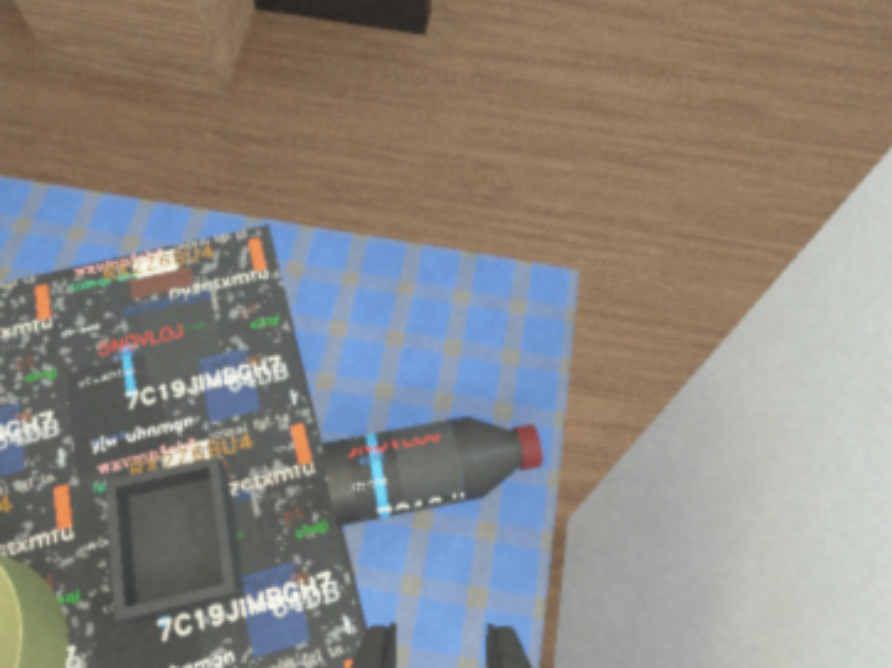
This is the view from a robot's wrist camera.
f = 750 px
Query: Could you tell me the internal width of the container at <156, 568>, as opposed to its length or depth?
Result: 5.9 cm
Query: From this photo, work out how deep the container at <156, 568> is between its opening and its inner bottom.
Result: 2.4 cm
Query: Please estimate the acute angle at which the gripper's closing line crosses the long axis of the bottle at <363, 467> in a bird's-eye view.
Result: 12 degrees
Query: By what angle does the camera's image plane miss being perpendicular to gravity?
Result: 27 degrees
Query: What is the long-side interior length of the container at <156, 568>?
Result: 7.6 cm
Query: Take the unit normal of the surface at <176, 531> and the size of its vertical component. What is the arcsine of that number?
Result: 90 degrees
